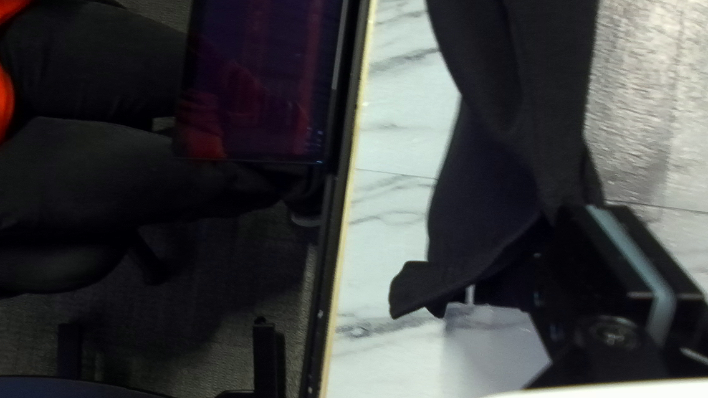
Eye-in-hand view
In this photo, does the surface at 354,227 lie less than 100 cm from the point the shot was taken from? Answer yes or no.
yes

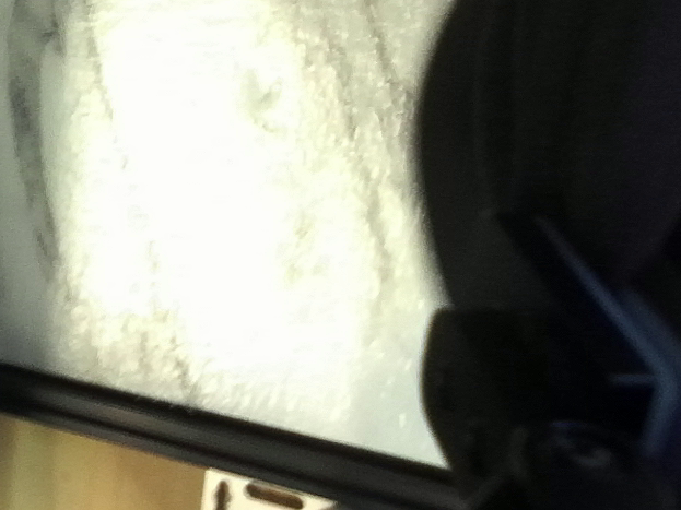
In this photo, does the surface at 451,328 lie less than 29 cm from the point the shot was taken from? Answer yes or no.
yes

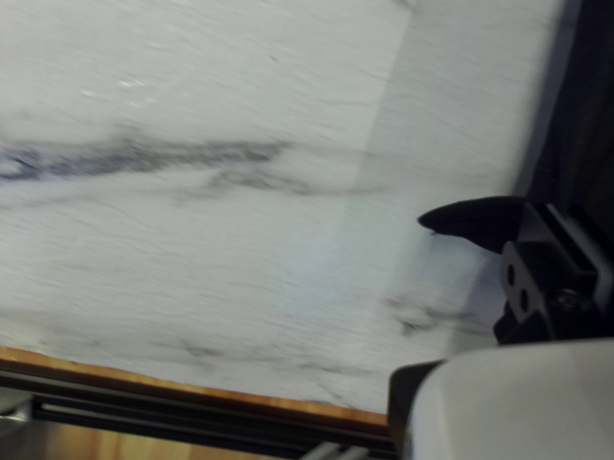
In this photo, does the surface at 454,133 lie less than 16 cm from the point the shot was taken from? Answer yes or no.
no

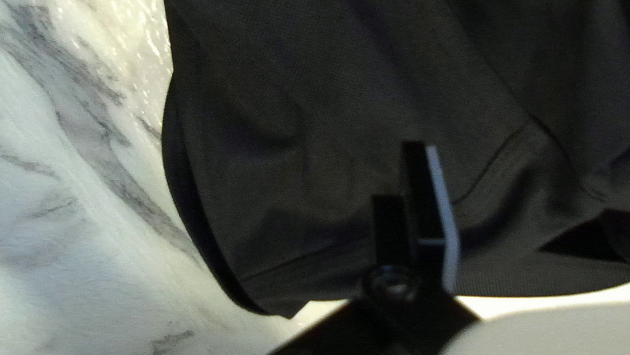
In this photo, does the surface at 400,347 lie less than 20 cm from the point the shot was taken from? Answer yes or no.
yes

